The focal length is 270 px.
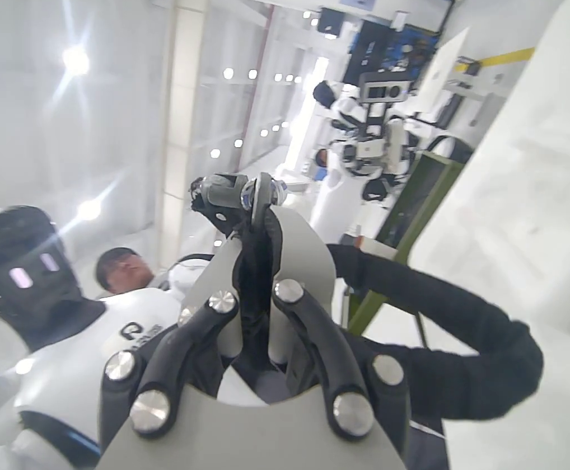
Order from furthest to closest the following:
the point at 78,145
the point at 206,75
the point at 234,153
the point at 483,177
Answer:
1. the point at 234,153
2. the point at 206,75
3. the point at 78,145
4. the point at 483,177

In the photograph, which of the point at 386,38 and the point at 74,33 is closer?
the point at 74,33

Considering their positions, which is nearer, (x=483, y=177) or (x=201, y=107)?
(x=483, y=177)

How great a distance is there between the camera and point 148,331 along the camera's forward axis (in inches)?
16.12

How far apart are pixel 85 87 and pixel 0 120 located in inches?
42.71

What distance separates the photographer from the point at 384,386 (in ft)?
0.229

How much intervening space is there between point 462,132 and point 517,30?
901 millimetres

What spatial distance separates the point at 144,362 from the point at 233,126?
20.840 feet

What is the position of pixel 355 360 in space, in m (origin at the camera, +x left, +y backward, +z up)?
(-0.018, -0.073, -0.033)

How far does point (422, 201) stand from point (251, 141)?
578.4 cm

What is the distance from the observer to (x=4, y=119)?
2443 millimetres

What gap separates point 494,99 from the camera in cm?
223.6

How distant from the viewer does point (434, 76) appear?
2.197 meters

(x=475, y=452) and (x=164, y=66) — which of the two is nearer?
(x=475, y=452)

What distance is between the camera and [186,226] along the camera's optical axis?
5191 mm

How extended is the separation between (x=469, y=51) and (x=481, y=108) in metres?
1.388

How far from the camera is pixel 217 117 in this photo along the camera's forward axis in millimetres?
5286

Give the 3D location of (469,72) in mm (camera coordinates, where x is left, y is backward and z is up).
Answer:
(-1805, -2673, 1586)

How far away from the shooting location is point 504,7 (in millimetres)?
2640

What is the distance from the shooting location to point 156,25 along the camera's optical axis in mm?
3606

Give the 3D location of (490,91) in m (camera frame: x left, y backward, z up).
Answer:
(-1.740, -2.324, 1.211)

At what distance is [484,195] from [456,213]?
0.083 metres

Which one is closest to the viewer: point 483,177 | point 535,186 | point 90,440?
point 90,440
